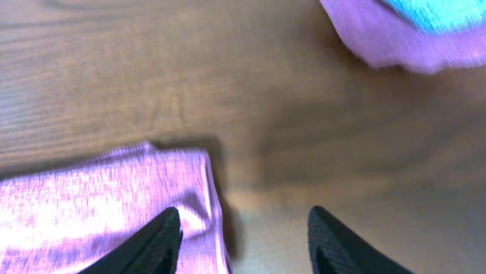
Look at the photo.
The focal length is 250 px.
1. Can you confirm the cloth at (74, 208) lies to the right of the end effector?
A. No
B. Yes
A
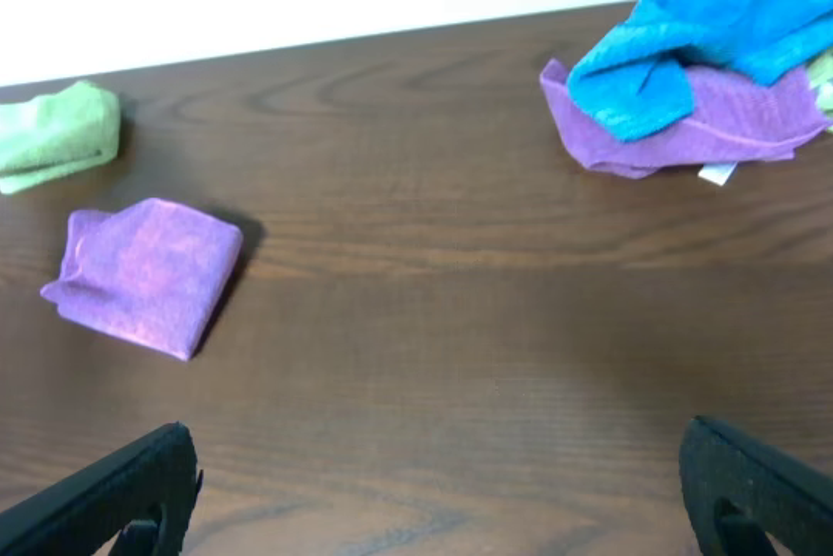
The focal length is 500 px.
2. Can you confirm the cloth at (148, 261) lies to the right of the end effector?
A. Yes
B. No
B
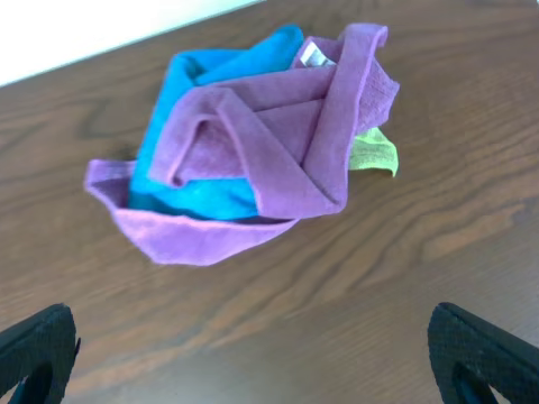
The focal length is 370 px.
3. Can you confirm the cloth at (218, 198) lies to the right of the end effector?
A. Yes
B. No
B
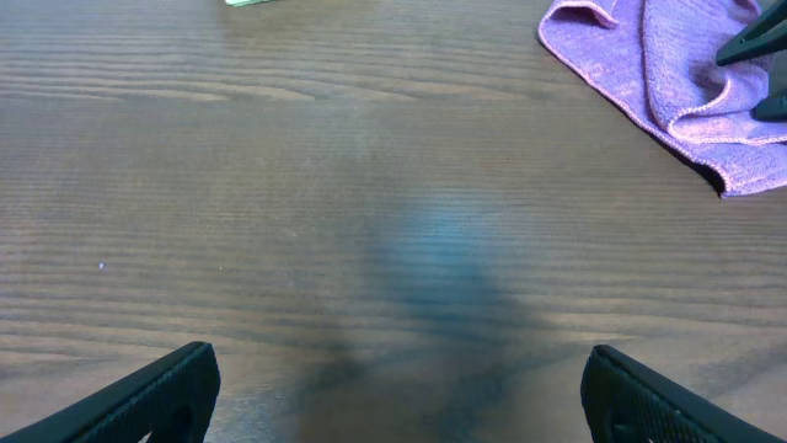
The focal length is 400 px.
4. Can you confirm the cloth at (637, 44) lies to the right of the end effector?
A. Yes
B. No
A
